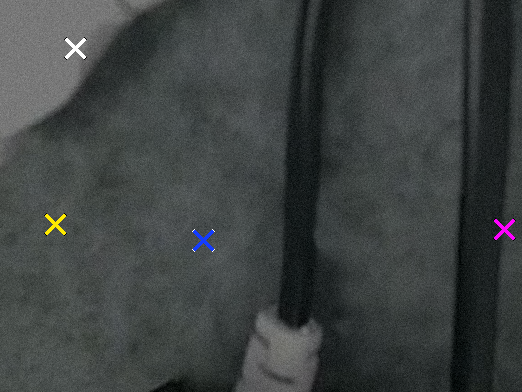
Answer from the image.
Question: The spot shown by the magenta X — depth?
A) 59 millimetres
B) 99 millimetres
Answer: B) 99 millimetres

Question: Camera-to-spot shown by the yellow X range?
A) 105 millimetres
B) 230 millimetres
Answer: A) 105 millimetres

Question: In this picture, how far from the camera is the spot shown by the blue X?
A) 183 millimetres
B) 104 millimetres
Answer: B) 104 millimetres

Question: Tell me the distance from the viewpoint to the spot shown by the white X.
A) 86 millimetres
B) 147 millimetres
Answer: A) 86 millimetres

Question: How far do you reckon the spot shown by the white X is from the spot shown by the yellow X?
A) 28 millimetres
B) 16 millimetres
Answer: A) 28 millimetres

